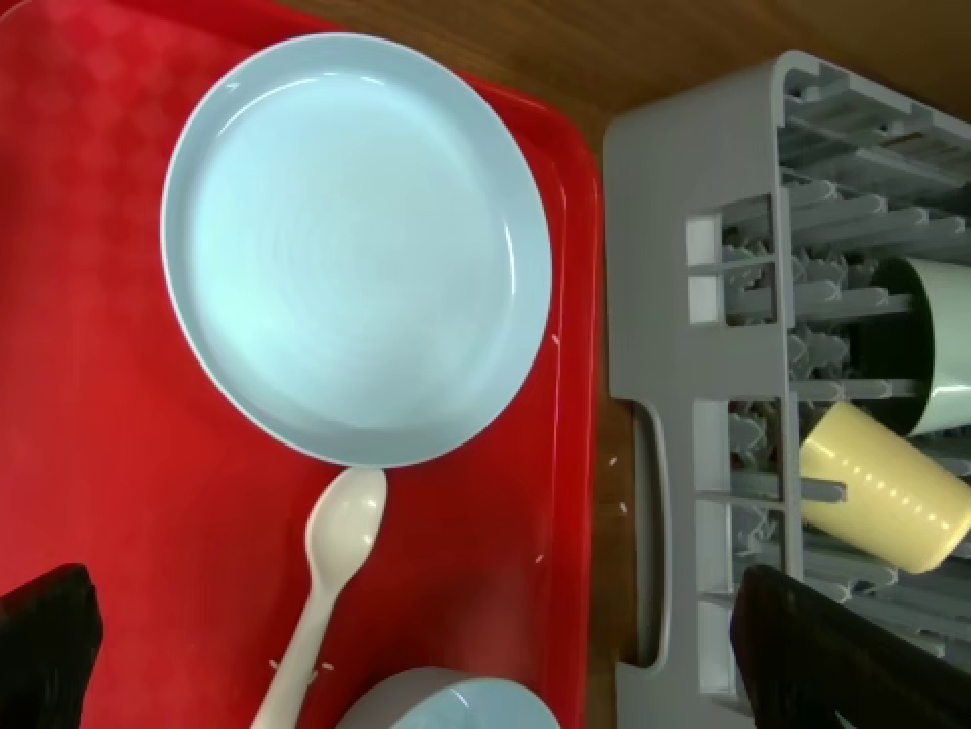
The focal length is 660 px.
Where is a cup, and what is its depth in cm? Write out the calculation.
Location: (943, 345)
Edges: (936, 262), (936, 430)
Span in pixels = 430 − 262 = 168 px
True span ≈ 9.9 cm
Depth = focal length × true span / span in pixels = 660 × 9.9 / 168 = 38.9 cm
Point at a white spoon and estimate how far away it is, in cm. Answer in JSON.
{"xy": [346, 515], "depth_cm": 27.9}
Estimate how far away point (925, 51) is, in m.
0.56
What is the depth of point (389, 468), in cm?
30.2
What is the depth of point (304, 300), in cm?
28.2
